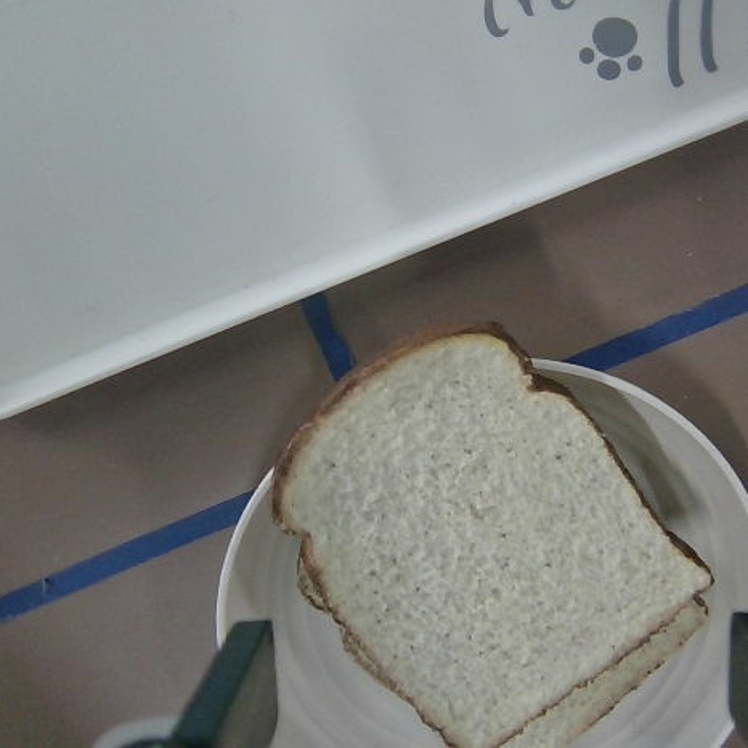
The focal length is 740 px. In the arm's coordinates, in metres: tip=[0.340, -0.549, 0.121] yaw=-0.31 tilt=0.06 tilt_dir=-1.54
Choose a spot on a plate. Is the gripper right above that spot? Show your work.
Plate: at (333, 703)
Where the gripper would land: (476, 518)
Gap right in the image ≈ -0.054 m
Gap up in the image ≈ -0.091 m
Image right, in the arm's axes = (cos(yaw), sin(yaw)) = (cos(-0.31), sin(-0.31)) = (0.952, -0.305)
Image up, in the arm's axes = (-sin(yaw), cos(yaw)) = (0.305, 0.952)
Move = gap right × image right + gap up × image up = -0.054 × (0.952, -0.305) + (-0.091) × (0.305, 0.952) = (-0.079, -0.070) m
Goal = tip + move = (0.340, -0.549) + (-0.079, -0.070) = (0.261, -0.619) m
Distance to move = √((-0.079)² + (-0.070)²) = 0.106 m
Lined up (within 0.02 m)? 0.106 ≥ 0.02, so no
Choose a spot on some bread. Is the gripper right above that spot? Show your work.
Bread: at (487, 554)
Where the gripper would land: (476, 518)
Gap right in the image ≈ 0.003 m
Gap up in the image ≈ -0.013 m
Image right, in the arm's axes = (cos(yaw), sin(yaw)) = (cos(-0.31), sin(-0.31)) = (0.952, -0.305)
Image up, in the arm's axes = (-sin(yaw), cos(yaw)) = (0.305, 0.952)
Move = gap right × image right + gap up × image up = 0.003 × (0.952, -0.305) + (-0.013) × (0.305, 0.952) = (-0.001, -0.013) m
Goal = tip + move = (0.340, -0.549) + (-0.001, -0.013) = (0.339, -0.562) m
Distance to move = √((-0.001)² + (-0.013)²) = 0.013 m
Lined up (within 0.02 m)? 0.013 < 0.02, so yes
